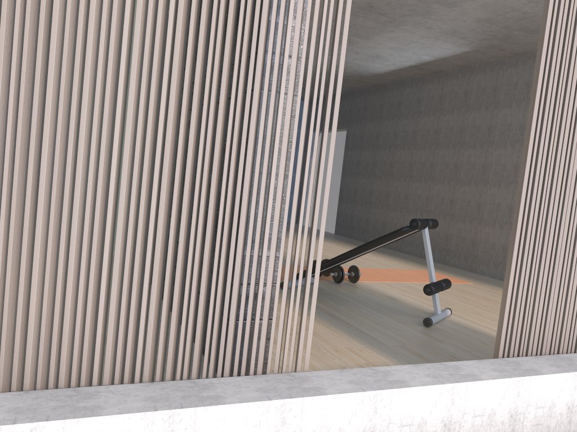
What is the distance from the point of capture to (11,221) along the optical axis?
52.2 inches

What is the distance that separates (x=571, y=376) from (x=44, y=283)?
201 cm

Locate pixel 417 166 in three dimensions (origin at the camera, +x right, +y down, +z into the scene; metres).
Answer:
(1.99, -0.77, 7.68)

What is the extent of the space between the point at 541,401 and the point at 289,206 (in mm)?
9521

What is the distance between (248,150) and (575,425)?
179 cm

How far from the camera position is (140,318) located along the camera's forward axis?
1.54m

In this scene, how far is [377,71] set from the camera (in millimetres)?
7768

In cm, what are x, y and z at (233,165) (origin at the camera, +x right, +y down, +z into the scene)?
(-17, -16, 156)

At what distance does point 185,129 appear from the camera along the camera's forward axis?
1505 millimetres

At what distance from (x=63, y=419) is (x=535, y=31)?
565cm

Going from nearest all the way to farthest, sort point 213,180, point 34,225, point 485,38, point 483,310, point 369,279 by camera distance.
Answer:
point 34,225 < point 213,180 < point 483,310 < point 369,279 < point 485,38

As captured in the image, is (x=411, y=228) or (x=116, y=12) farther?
(x=411, y=228)

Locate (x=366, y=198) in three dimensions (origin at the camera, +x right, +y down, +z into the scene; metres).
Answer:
(1.39, -0.32, 8.87)

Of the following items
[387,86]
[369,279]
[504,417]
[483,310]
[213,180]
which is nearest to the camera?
[213,180]

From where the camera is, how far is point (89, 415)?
50.0 inches

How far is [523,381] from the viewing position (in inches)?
76.0

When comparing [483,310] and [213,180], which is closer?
[213,180]

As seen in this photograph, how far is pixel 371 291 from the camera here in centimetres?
458

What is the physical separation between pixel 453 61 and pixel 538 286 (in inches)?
205

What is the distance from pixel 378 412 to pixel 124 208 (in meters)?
1.04

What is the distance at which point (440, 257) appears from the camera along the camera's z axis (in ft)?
23.2

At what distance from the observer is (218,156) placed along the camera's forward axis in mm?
1548

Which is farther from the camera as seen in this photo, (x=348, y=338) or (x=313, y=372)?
(x=348, y=338)
